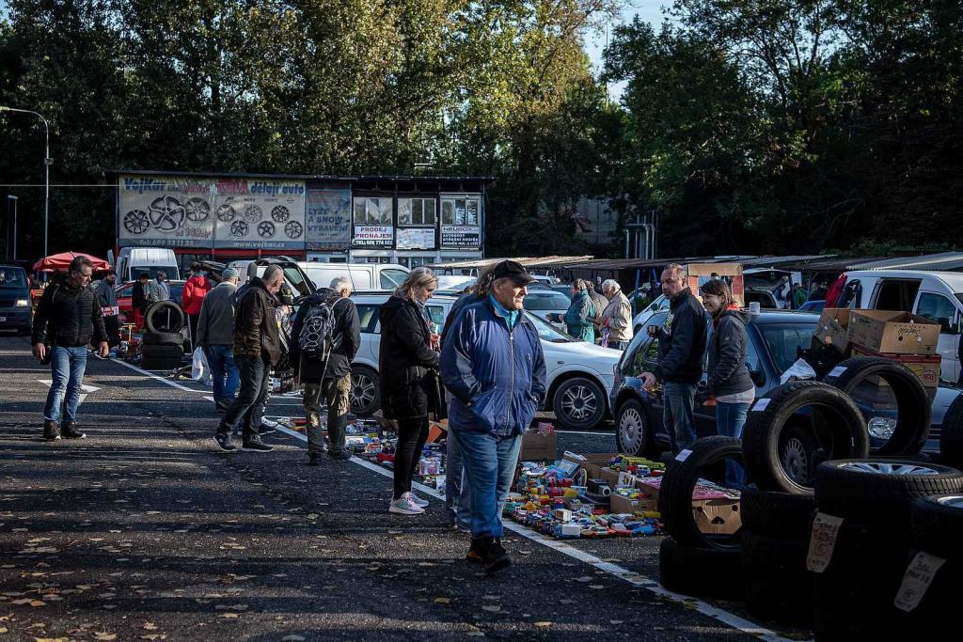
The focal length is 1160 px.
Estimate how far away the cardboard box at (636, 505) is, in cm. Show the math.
Edge pixels: (610, 504), (657, 504)
Real span: about 35.0 cm
Span in the image = 657 - 610 = 47 px
Depth = focal length * real span / span in the image = 1160 * 35.0 / 47 = 863.8 cm
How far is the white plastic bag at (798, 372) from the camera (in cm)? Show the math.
Edge pixels: (779, 378), (816, 373)
Real span: about 30.3 cm
Span in the image = sqrt((816 - 779)^2 + (378 - 373)^2) = 37 px
Depth = focal length * real span / span in the image = 1160 * 30.3 / 37 = 949.9 cm
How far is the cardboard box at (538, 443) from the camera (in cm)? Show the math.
Edge pixels: (521, 445), (557, 445)
Real span: about 34.1 cm
Span in the image = 557 - 521 = 36 px
Depth = focal length * real span / span in the image = 1160 * 34.1 / 36 = 1098.8 cm
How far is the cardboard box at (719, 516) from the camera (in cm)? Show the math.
Edge pixels: (694, 516), (740, 516)
Real span: about 28.8 cm
Span in the image = 740 - 694 = 46 px
Depth = focal length * real span / span in the image = 1160 * 28.8 / 46 = 726.3 cm
